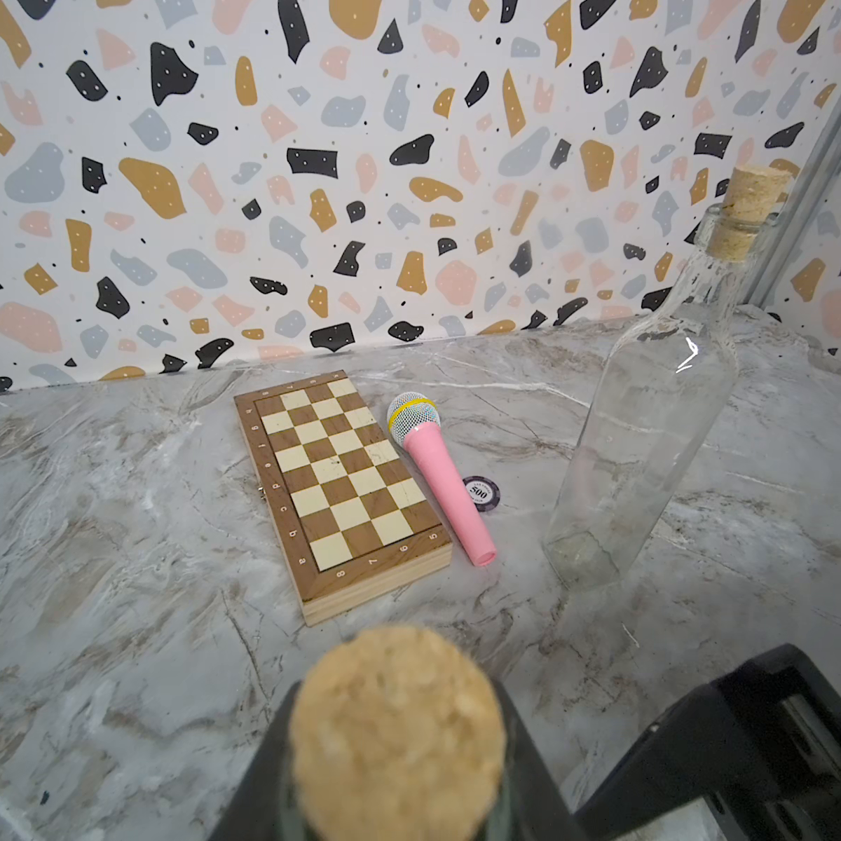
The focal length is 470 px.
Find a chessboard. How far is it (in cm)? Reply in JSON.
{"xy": [362, 535], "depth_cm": 36.3}
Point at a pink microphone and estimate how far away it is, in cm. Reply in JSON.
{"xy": [414, 415], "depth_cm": 44.1}
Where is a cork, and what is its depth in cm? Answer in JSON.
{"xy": [755, 182], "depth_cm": 20.1}
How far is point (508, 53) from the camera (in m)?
0.474
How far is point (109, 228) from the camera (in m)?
0.478
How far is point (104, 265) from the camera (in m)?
0.496
